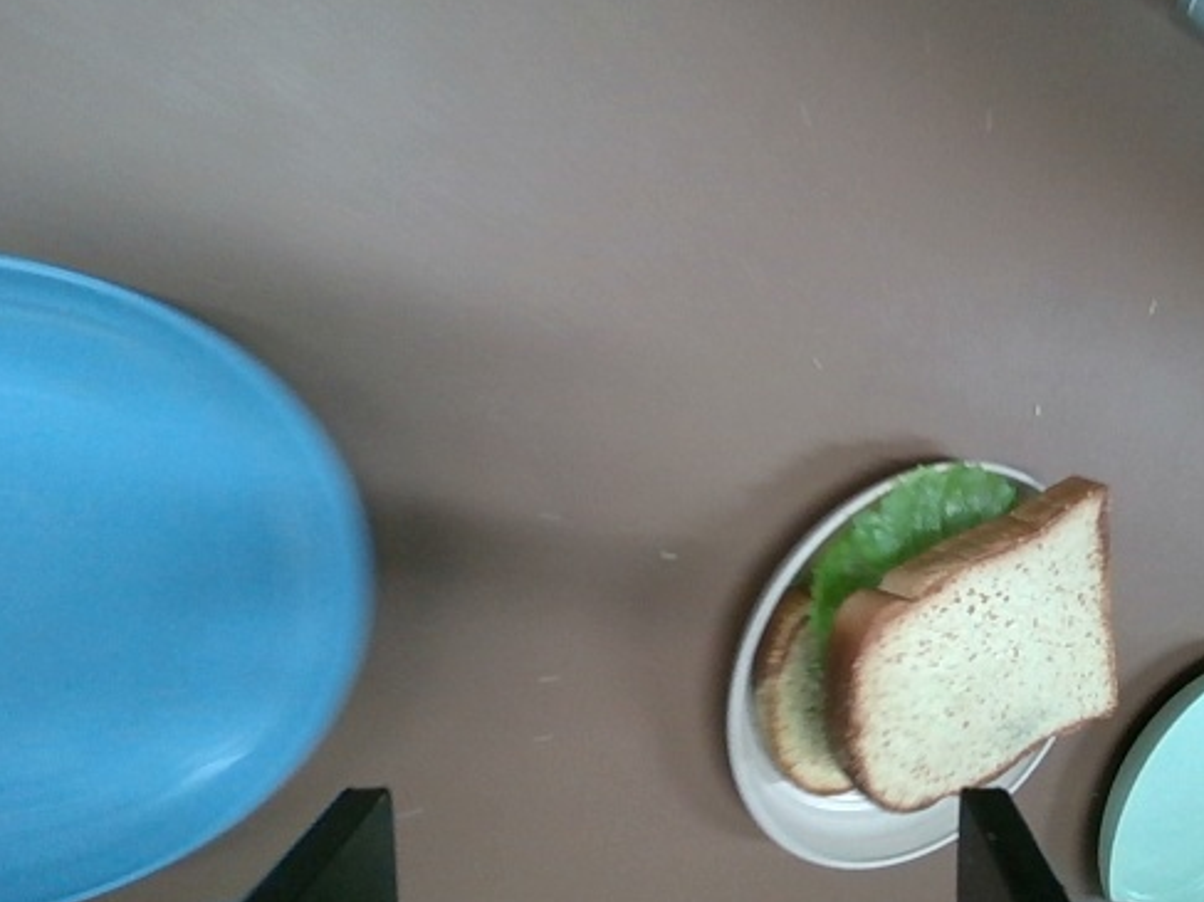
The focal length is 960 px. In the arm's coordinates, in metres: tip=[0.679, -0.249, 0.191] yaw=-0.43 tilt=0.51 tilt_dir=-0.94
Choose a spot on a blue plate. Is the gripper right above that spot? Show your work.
Blue plate: pixel (114, 586)
Where the gripper would land: (454, 455)
Offset right in the image ≈ -0.108 m
Offset up in the image ≈ -0.022 m
Image right, in the arm's axes = (cos(yaw), sin(yaw)) = (cos(-0.43), sin(-0.43)) = (0.909, -0.417)
Image up, in the arm's axes = (-sin(yaw), cos(yaw)) = (0.417, 0.909)
Move = offset right · image right + offset up · image up = -0.108 · (0.909, -0.417) + (-0.022) · (0.417, 0.909) = (-0.107, 0.025) m
New position = tip + move = (0.679, -0.249) + (-0.107, 0.025) = (0.572, -0.224) m
Distance to move = √((-0.107)² + 0.025²) = 0.110 m
Lined up (within 0.02 m)? 0.110 ≥ 0.02, so no
